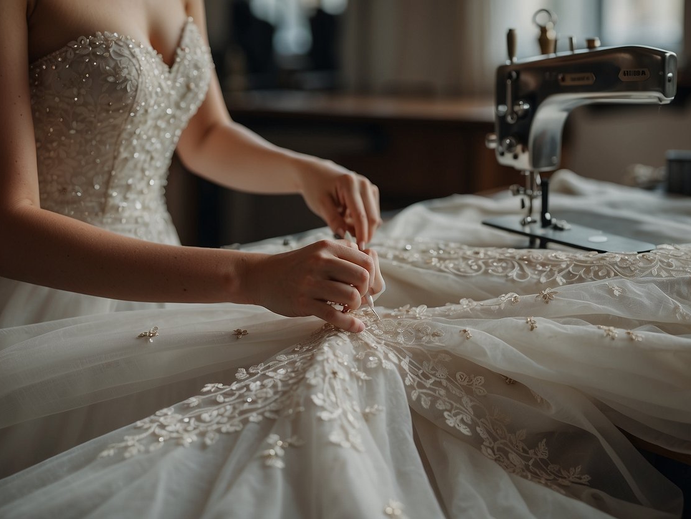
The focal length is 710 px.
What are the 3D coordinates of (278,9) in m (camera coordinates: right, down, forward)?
(-0.53, -1.96, 5.54)

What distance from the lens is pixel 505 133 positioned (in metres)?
1.26

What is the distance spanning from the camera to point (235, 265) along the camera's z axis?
2.81ft

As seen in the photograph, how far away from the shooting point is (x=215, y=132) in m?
1.43

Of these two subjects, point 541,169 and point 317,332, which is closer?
point 317,332

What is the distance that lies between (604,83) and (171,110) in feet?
2.27

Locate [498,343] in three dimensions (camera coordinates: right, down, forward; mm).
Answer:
(161, 88, 748)

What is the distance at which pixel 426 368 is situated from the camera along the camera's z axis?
2.50ft

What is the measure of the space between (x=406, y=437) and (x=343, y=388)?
76 millimetres

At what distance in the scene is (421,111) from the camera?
3.38 m

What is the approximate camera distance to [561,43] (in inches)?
171

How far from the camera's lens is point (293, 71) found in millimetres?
4811

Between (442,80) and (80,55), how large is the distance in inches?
168

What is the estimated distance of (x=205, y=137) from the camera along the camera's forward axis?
1449 millimetres

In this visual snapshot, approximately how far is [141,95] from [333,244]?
1.47ft

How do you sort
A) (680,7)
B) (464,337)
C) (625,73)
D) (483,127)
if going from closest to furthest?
(464,337), (625,73), (483,127), (680,7)

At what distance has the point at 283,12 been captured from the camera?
5.58 meters

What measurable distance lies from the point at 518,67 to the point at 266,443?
84cm

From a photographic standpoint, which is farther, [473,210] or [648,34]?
[648,34]

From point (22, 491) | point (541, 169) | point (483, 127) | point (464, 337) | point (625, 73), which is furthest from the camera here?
point (483, 127)

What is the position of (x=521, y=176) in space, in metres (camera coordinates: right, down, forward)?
(0.68, -0.32, 2.76)

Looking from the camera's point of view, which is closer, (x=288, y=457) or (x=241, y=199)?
(x=288, y=457)

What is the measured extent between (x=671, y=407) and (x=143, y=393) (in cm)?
58
